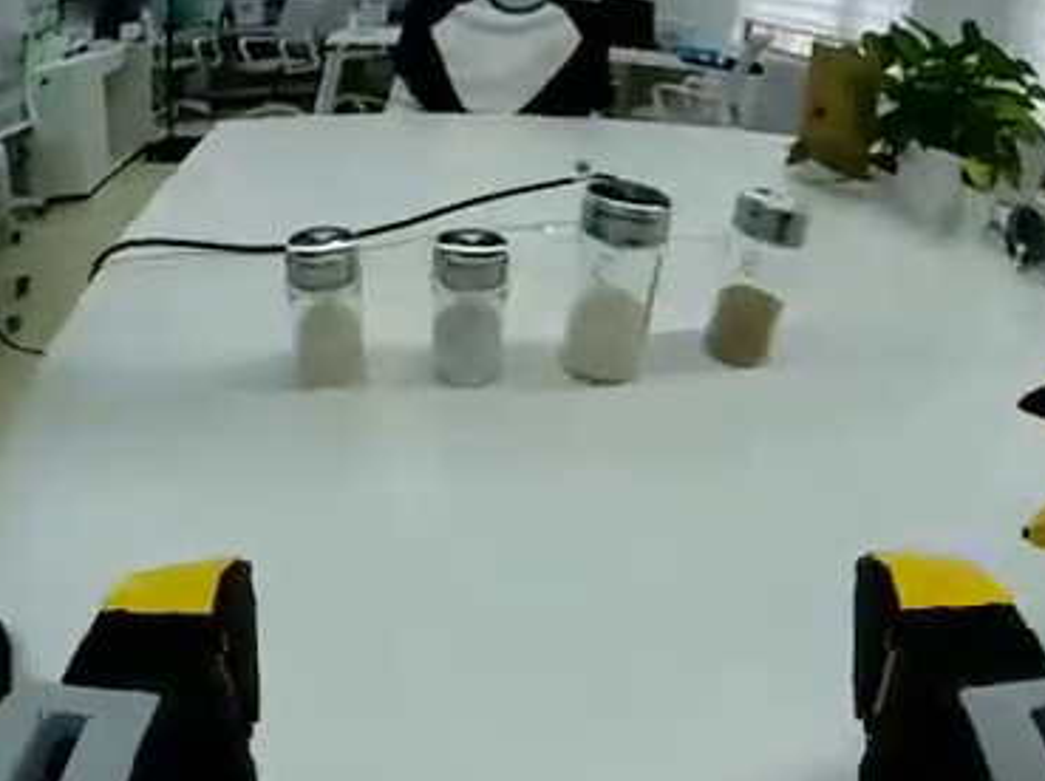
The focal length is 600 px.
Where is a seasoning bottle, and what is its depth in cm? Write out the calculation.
Location: (627, 219)
Edge pixels: (582, 275), (651, 290)
Size in the image = sqrt((651 - 582)**2 + (290 - 275)**2) = 71 px
True size ~ 4.3 cm
Depth = focal length * true size / size in the image = 600 * 4.3 / 71 = 36.3 cm
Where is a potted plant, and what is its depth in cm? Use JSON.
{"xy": [958, 125], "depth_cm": 79.9}
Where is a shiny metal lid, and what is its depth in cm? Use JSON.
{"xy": [324, 253], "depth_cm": 31.6}
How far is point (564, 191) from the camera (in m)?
0.736
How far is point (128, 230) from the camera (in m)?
0.508
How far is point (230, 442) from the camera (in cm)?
29.2
